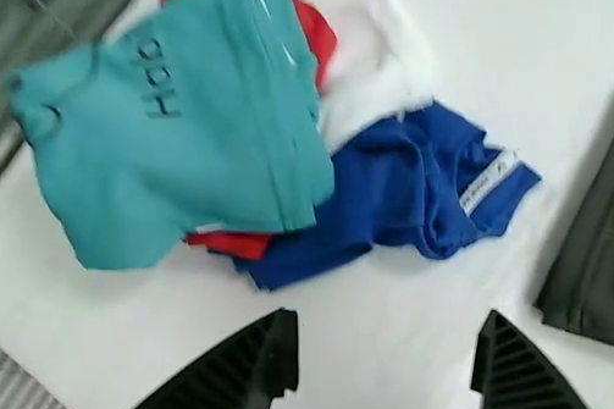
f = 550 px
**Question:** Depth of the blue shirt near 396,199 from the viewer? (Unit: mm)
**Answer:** It's 316 mm away.

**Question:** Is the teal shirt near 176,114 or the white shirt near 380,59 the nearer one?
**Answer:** That would be the teal shirt.

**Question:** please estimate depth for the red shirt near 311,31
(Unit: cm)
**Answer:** The depth is 35.9 cm.

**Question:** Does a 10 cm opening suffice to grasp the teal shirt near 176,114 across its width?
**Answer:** No

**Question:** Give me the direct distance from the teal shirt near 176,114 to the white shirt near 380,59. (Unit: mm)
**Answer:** Looks like 135 mm.

